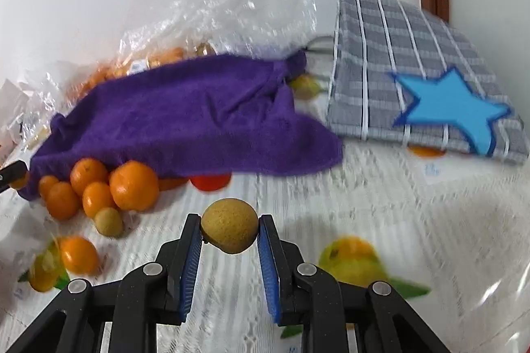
Query: If a flash went off at the camera, which object would its light reach first, the blue star or the small tan round fruit located at <230, 230>?
Result: the small tan round fruit
Query: Compared with the small tan round fruit located at <230, 230>, does the blue star need the focus ring turned more toward minimum focus?
Result: no
Query: If I exchange the positions of the small tan round fruit located at <230, 230> and the blue star, which way does the small tan round fruit located at <230, 230> travel in this photo, right or left?
Result: right
Query: If the blue star were nudged slightly to the left in the image, would the gap between it and the small tan round fruit located at <230, 230> in the photo shrink?
Result: yes
